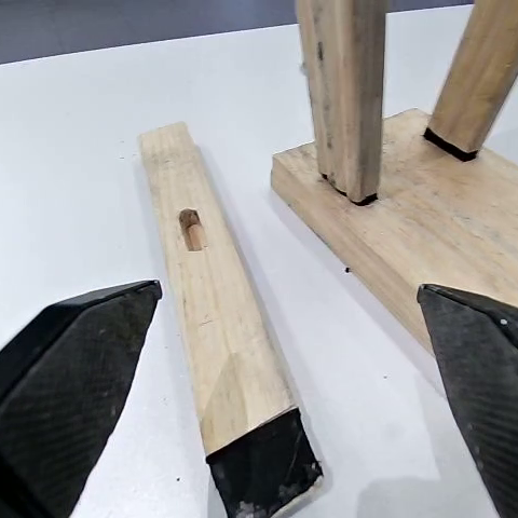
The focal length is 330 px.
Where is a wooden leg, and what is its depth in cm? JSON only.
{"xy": [504, 27], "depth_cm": 16.4}
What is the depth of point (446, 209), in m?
0.189
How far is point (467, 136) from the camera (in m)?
0.206
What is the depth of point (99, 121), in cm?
26.3
